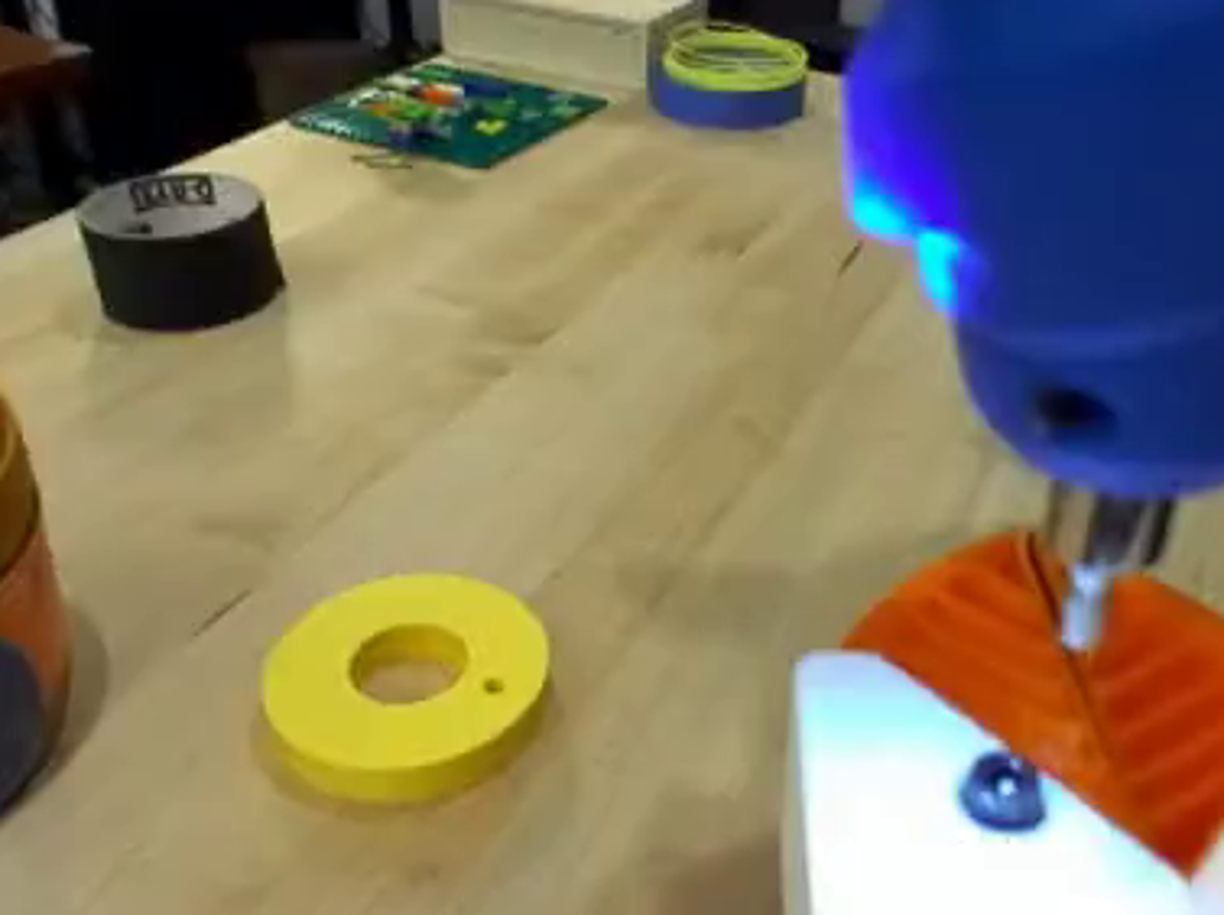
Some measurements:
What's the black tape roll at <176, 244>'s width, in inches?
Around 3.3 inches, I'd say.
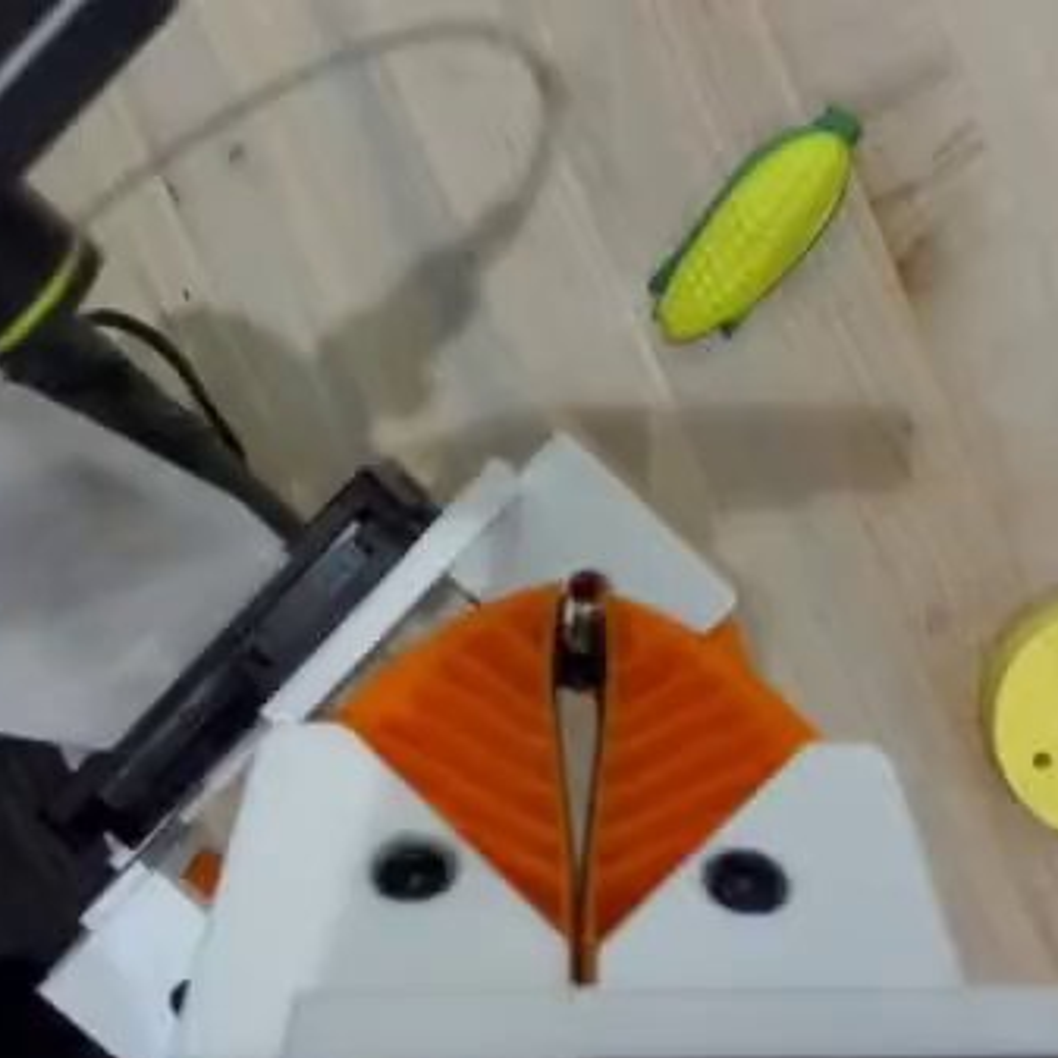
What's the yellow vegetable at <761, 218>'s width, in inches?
Around 1.5 inches, I'd say.
